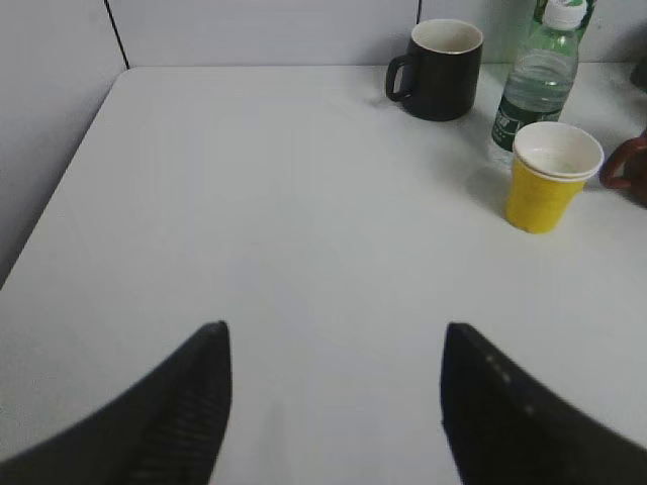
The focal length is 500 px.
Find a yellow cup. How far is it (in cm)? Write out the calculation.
Location: (551, 177)
Edges: (548, 231), (562, 124)
Size in pixels = sqrt((562 - 548)^2 + (231 - 124)^2) = 108 px
True size: about 9.7 cm
Depth = focal length * true size / size in pixels = 500 * 9.7 / 108 = 44.9 cm
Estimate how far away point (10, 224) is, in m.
0.520
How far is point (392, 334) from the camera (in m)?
0.387
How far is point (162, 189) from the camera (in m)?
0.507
